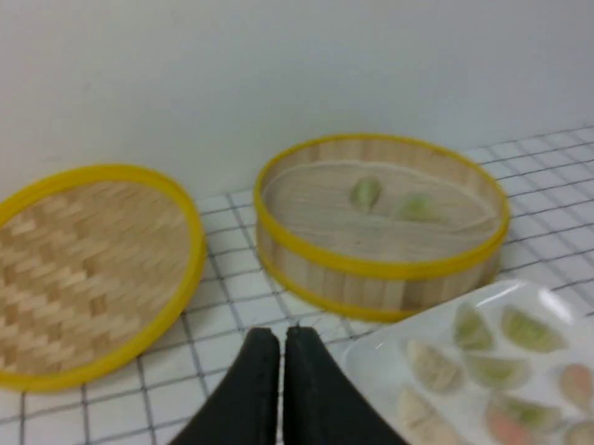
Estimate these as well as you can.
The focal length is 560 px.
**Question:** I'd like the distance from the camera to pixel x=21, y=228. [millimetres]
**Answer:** 549 millimetres.

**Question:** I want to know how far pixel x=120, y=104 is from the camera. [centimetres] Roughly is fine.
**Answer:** 57 centimetres.

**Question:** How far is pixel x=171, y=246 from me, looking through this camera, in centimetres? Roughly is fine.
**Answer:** 51 centimetres.

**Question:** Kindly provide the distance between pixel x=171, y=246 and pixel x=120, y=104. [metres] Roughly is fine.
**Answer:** 0.17 metres.

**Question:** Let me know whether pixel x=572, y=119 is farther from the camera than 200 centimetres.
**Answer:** No.

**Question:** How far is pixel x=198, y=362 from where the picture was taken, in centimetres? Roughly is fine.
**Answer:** 47 centimetres.

